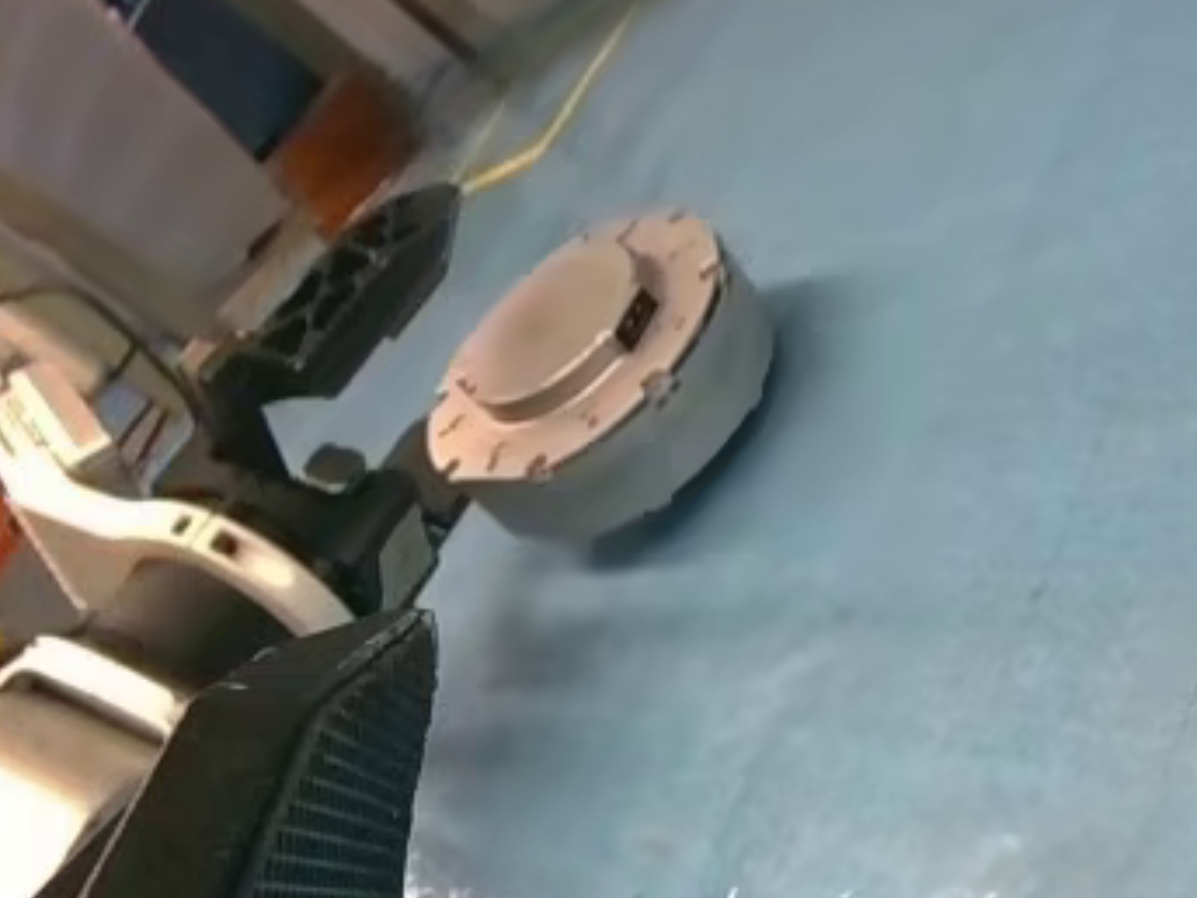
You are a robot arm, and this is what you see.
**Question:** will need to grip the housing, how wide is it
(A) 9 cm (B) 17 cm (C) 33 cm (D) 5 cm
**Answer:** A

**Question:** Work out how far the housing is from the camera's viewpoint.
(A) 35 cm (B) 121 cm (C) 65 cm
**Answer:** A

